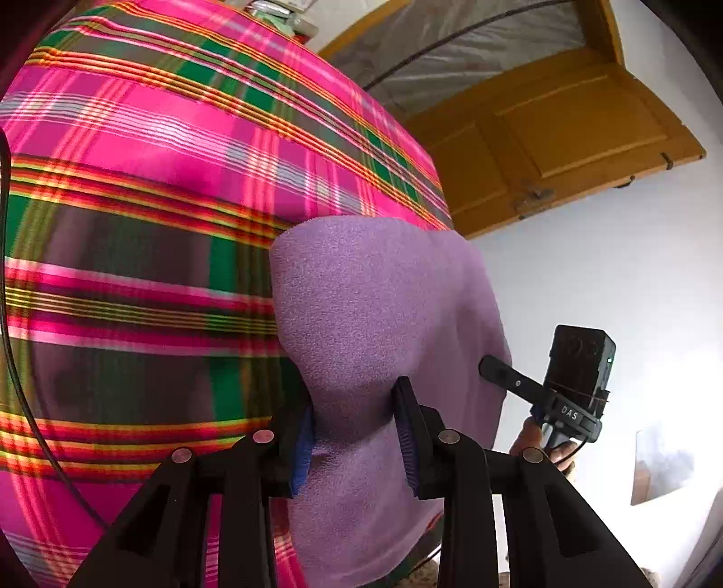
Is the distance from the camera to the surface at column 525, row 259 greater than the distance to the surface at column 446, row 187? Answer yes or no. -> no
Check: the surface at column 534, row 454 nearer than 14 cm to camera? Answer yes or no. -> yes
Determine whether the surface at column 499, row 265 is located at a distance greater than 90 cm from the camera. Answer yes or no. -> yes
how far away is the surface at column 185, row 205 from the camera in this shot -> ~14.5 cm
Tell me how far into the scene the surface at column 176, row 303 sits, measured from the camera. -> ~13.1 cm
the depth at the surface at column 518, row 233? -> ~107.9 cm
